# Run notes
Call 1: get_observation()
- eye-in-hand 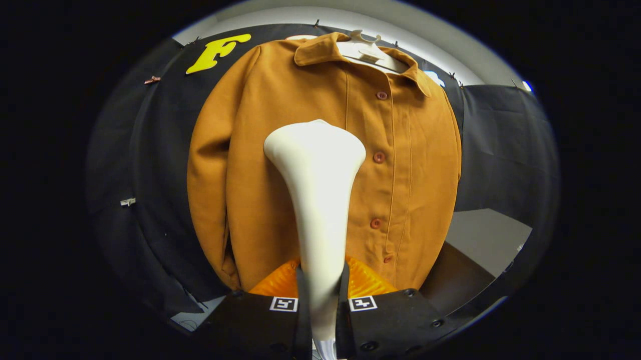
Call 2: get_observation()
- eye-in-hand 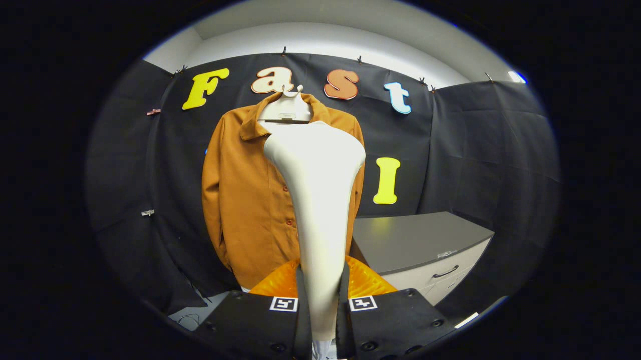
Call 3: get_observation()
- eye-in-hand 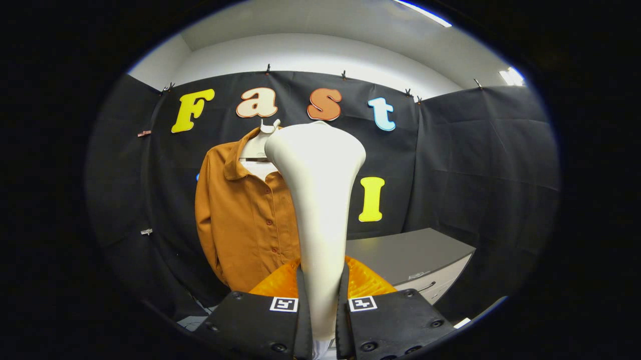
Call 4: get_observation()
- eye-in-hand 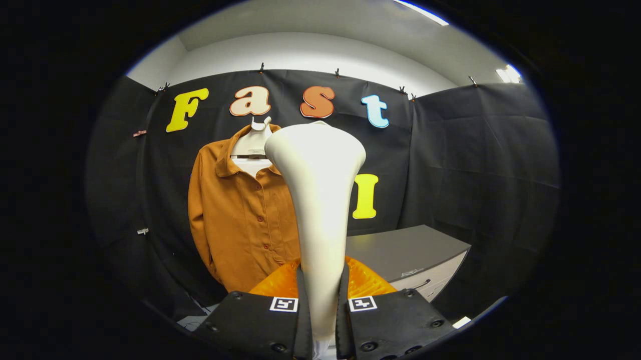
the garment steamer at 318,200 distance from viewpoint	10.3 cm
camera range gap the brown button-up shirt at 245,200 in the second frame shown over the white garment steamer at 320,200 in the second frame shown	26.6 cm
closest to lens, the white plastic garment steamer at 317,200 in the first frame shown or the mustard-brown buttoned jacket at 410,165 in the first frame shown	the white plastic garment steamer
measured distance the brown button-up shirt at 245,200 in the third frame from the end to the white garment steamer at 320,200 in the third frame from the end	32.9 cm
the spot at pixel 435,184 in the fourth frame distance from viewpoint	88.9 cm
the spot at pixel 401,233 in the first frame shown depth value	21.6 cm
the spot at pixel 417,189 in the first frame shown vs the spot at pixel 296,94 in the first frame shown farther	the spot at pixel 417,189 in the first frame shown
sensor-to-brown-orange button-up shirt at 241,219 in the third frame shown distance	40.1 cm
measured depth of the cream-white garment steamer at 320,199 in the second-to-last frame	10.3 cm
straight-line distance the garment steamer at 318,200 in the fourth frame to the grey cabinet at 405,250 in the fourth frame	50.2 cm
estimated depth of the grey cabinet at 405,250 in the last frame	45.7 cm
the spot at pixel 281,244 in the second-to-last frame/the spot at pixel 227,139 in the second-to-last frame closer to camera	the spot at pixel 281,244 in the second-to-last frame
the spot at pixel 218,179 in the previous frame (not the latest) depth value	39.0 cm
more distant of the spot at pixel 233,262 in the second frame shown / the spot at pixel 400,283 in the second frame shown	the spot at pixel 233,262 in the second frame shown
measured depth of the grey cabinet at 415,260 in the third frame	39.7 cm
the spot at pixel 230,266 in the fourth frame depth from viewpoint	38.3 cm
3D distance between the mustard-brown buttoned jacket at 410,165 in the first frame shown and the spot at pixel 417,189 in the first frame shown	4.3 cm
